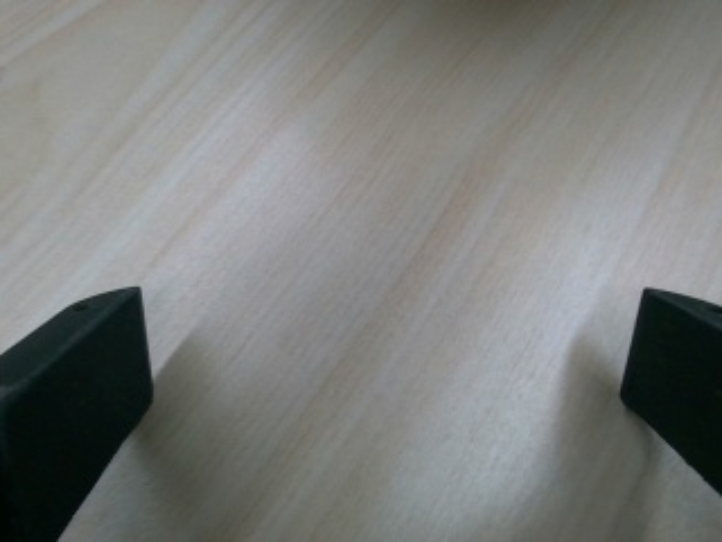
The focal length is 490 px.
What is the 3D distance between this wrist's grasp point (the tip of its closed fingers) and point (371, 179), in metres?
0.030

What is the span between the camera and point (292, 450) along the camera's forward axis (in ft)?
0.308

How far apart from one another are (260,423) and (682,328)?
0.245ft

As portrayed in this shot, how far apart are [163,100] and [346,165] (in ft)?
0.171

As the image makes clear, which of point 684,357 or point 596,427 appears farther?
point 596,427

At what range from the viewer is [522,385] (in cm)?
10.0

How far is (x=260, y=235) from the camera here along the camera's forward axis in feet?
0.366

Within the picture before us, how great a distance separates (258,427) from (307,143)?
68 mm

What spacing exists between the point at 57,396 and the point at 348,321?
5.7cm

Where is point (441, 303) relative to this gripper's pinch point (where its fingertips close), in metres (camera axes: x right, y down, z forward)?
(0.012, 0.000, -0.007)

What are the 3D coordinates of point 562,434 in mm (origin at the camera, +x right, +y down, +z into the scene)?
(39, 32, 97)

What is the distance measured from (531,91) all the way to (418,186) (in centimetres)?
4.3

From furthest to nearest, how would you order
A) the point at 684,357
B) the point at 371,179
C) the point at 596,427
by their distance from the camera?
1. the point at 371,179
2. the point at 596,427
3. the point at 684,357

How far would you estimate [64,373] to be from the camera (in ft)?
0.202

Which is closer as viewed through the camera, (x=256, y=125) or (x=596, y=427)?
(x=596, y=427)

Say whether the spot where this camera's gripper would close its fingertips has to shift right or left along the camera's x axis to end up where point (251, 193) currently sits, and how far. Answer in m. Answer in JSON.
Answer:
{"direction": "left", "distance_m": 0.031}

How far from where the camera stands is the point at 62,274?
0.106 metres

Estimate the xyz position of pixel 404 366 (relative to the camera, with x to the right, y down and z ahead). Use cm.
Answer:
(0.9, 2.0, 10.1)

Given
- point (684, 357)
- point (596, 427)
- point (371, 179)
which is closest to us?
point (684, 357)

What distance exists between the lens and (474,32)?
0.454ft

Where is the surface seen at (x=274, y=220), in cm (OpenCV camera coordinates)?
(-2.0, -1.2, 11.3)

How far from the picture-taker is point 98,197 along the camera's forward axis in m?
0.114

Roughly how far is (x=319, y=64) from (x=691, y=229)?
101 mm

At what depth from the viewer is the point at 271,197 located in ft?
0.379

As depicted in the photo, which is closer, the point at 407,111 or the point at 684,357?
the point at 684,357

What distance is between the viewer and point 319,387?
0.099 meters

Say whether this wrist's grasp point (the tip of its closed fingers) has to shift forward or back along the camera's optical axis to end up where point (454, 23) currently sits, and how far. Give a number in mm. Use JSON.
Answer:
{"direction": "forward", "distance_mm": 26}
